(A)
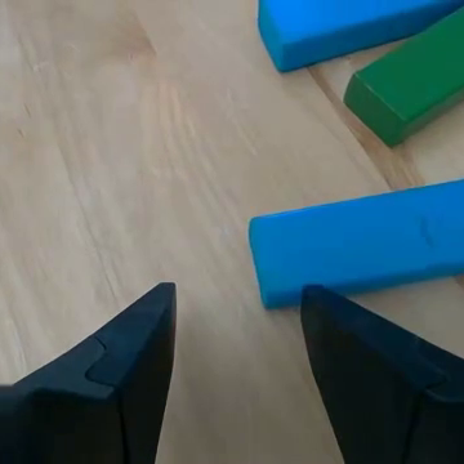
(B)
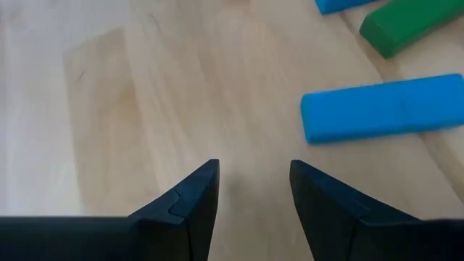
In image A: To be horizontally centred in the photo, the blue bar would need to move left.
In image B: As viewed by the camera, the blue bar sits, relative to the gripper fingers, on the right.
